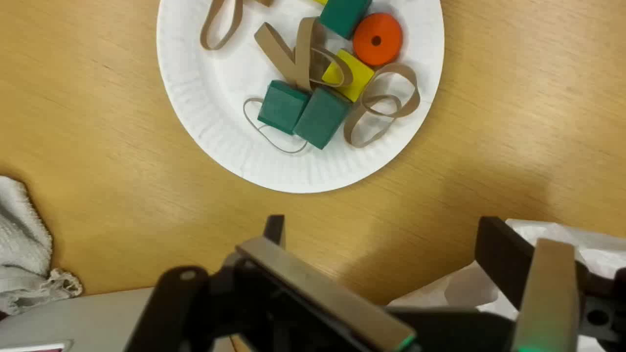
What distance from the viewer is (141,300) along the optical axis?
0.380 meters

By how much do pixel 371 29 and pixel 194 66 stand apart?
148 millimetres

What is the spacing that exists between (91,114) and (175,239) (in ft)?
0.481

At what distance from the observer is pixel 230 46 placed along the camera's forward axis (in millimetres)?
297

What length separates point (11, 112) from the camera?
14.38 inches

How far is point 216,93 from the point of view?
309 millimetres

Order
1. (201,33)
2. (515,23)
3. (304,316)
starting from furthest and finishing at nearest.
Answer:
(201,33) > (515,23) > (304,316)

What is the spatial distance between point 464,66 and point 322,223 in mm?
177

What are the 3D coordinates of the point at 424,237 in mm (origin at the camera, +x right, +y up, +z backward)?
(98, -53, -319)

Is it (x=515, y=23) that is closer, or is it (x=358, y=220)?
(x=515, y=23)

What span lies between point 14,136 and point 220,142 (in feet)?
0.781

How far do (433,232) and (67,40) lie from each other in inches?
14.69

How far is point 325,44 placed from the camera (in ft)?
0.918

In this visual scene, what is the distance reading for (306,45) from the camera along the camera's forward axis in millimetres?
262

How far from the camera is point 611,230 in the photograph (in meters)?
0.285

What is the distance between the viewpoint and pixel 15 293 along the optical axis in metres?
0.390

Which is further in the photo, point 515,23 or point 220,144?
point 220,144

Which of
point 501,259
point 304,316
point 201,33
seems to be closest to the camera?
point 304,316

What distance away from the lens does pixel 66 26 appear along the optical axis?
12.78 inches

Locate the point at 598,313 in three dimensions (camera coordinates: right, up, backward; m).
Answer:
(0.089, -0.042, -0.113)

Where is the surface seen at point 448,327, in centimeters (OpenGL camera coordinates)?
(3.3, -3.7, -8.8)

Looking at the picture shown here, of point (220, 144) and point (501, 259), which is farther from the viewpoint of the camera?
point (220, 144)

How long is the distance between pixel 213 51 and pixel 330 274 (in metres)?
0.230
